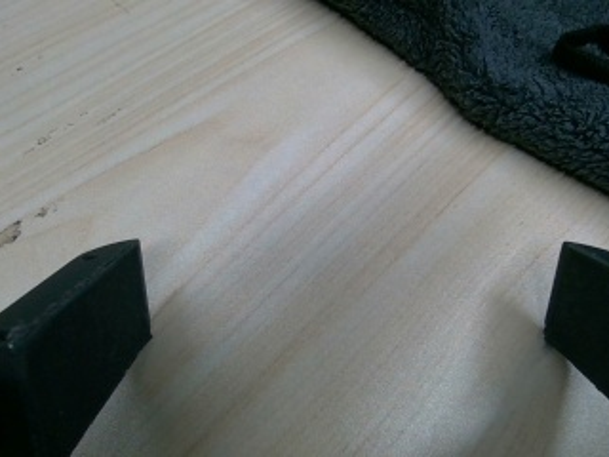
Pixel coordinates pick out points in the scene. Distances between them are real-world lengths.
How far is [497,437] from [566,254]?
0.136 feet

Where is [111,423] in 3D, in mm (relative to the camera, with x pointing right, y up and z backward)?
(-42, -42, -89)

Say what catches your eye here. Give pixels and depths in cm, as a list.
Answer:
- grey towel (573, 96): 11.4 cm

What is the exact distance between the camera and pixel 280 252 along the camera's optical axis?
0.107 metres

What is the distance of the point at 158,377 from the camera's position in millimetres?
93

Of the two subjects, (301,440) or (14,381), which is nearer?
(14,381)

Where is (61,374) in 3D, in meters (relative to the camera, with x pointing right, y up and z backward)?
(-0.035, -0.021, -0.060)

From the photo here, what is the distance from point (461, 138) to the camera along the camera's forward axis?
122 millimetres

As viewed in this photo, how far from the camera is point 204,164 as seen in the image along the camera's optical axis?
11.9 cm

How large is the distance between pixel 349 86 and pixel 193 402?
3.99 inches

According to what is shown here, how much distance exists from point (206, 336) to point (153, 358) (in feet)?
0.042

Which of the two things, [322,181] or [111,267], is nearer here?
[111,267]

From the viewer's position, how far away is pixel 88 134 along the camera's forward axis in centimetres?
12.5

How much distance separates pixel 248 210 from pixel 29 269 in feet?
0.188

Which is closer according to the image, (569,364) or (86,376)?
(86,376)

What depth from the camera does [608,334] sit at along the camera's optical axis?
0.072 m

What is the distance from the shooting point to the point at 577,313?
0.256 feet

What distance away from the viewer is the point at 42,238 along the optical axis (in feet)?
0.359
